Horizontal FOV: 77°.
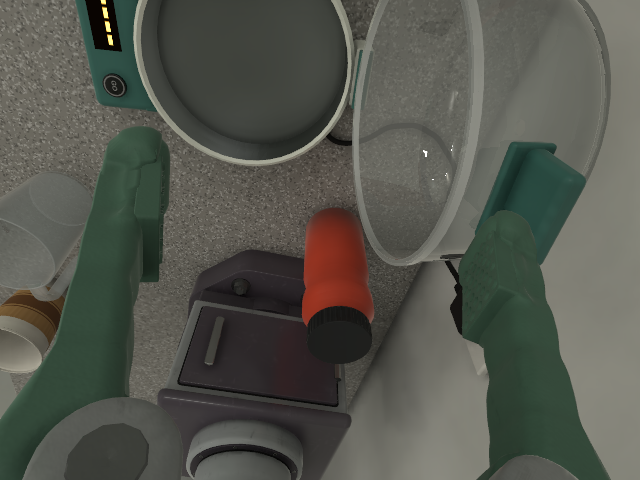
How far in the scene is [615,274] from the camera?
0.267 meters

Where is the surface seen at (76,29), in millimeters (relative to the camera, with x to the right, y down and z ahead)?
(-240, -208, 399)

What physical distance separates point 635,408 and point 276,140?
369mm

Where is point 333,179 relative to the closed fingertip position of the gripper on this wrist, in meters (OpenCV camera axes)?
(0.014, -0.063, 0.361)

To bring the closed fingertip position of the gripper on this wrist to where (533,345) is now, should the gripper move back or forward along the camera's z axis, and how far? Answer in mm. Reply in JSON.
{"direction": "back", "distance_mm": 42}

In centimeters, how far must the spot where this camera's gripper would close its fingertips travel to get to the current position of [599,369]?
24.2

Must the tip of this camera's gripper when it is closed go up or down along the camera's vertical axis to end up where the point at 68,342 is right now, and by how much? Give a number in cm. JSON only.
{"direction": "down", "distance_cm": 2.7}

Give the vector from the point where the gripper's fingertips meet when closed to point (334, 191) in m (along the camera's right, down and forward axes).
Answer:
(0.016, -0.050, 0.371)

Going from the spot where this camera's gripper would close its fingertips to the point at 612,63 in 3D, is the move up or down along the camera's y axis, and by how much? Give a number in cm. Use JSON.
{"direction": "up", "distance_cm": 12.2}

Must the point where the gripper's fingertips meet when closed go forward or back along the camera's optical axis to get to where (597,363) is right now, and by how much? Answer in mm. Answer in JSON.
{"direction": "forward", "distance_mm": 132}

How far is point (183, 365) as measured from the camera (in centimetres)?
43.6

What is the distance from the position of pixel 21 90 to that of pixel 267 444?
1.484 feet

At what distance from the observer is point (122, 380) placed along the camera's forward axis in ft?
0.212

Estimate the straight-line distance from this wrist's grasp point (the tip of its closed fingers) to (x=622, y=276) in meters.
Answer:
0.233

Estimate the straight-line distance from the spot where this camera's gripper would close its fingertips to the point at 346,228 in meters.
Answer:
0.344

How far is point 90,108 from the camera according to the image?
0.445 meters

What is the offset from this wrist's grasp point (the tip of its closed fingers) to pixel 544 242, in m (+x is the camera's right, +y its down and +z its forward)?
(0.100, 0.012, 0.050)

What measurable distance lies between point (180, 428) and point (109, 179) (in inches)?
15.80

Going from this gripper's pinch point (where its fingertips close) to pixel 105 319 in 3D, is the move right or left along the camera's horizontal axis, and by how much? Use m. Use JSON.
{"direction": "left", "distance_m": 0.040}

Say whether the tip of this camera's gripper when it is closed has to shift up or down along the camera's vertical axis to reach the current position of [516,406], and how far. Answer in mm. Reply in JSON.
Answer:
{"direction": "down", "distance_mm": 45}
